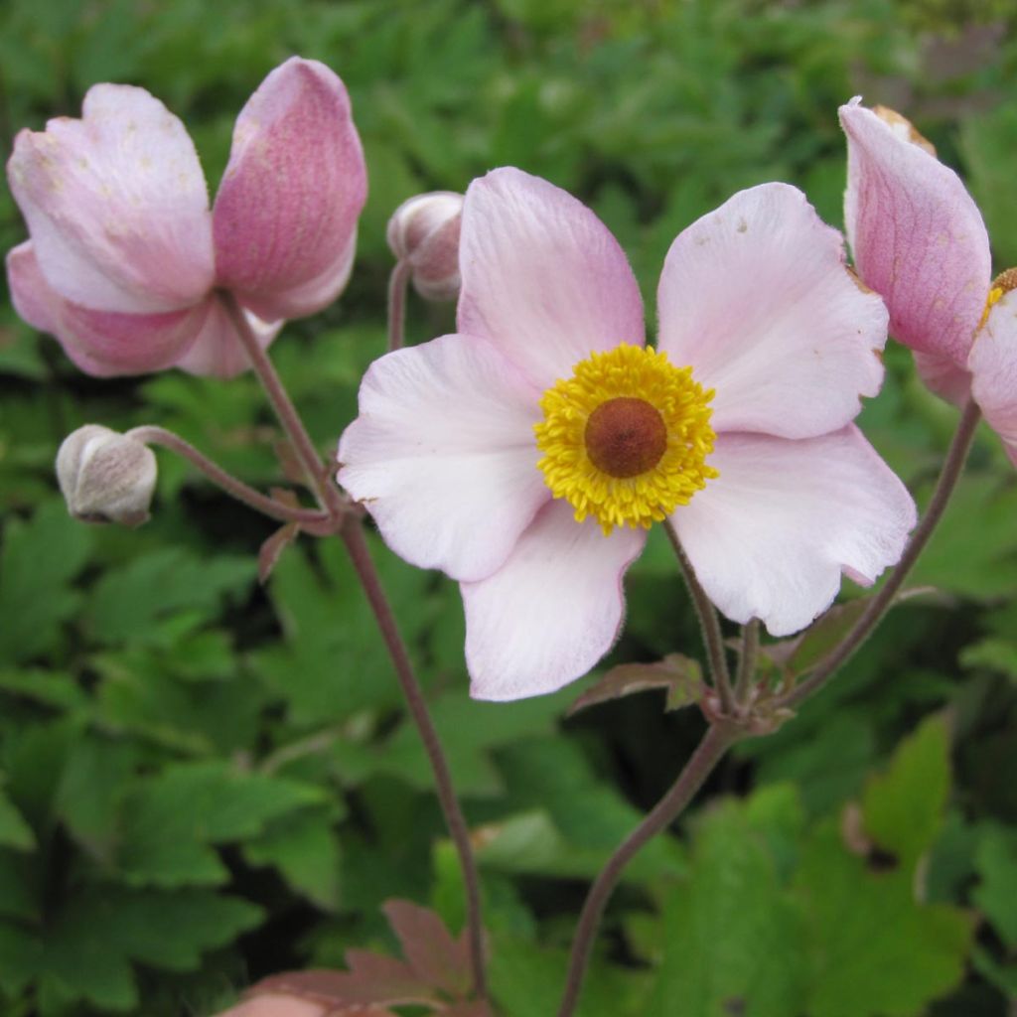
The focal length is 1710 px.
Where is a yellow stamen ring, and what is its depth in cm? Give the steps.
Pixel: (627, 437)
Edges: (582, 520), (665, 354)
Apparent span = √((665 - 582)² + (520 - 354)²) = 186 px
Actual span ≈ 2.0 cm
Depth = focal length × actual span / apparent span = 1710 × 2.0 / 186 = 18.4 cm
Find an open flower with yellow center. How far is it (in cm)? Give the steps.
Pixel: (632, 425)
Edges: (351, 495), (880, 368)
Apparent span = √((880 - 351)² + (495 - 368)²) = 544 px
Actual span ≈ 5.7 cm
Depth = focal length × actual span / apparent span = 1710 × 5.7 / 544 = 17.9 cm
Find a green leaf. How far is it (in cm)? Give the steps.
Pixel: (200, 820)
Edges: (118, 855), (320, 789)
Apparent span = √((320 - 118)² + (855 - 789)²) = 213 px
Actual span ≈ 3.6 cm
Depth = focal length × actual span / apparent span = 1710 × 3.6 / 213 = 28.9 cm
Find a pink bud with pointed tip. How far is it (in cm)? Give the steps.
Pixel: (916, 241)
Edges: (856, 98), (964, 395)
Apparent span = √((964 - 856)² + (395 - 98)²) = 316 px
Actual span ≈ 3.2 cm
Depth = focal length × actual span / apparent span = 1710 × 3.2 / 316 = 17.3 cm
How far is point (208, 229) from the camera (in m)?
0.19
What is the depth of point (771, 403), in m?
0.18
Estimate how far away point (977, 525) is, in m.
0.34
